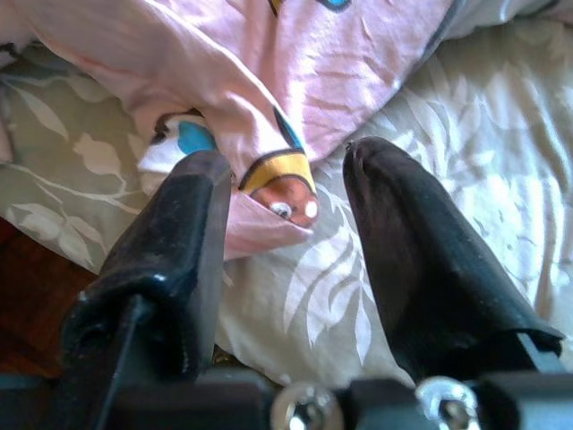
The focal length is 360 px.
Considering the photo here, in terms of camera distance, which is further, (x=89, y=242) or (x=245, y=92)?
(x=89, y=242)

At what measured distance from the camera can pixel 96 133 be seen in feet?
0.86

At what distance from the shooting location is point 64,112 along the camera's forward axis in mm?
264

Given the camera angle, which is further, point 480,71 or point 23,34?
point 480,71

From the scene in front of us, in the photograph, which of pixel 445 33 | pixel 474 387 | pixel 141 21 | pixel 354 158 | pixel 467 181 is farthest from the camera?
pixel 467 181

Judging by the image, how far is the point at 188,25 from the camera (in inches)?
7.53

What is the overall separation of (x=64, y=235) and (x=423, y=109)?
0.974 ft

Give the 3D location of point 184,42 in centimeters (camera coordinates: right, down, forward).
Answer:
(-5.3, -9.1, 19.2)

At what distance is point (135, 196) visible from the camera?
0.26m

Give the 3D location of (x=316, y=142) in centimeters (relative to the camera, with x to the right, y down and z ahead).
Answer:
(2.1, -4.2, 22.3)

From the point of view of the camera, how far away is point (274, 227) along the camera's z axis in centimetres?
20.3

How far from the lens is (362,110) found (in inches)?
8.90

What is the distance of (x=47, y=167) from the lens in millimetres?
268

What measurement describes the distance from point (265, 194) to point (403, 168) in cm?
13.3

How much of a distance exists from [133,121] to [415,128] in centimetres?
20.8

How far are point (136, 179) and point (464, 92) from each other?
0.838ft

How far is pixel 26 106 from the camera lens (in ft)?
0.86

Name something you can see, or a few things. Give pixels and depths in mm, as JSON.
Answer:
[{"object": "leaf-print sheet", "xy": [466, 133], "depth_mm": 270}, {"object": "pink blanket", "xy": [268, 179], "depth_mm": 202}]
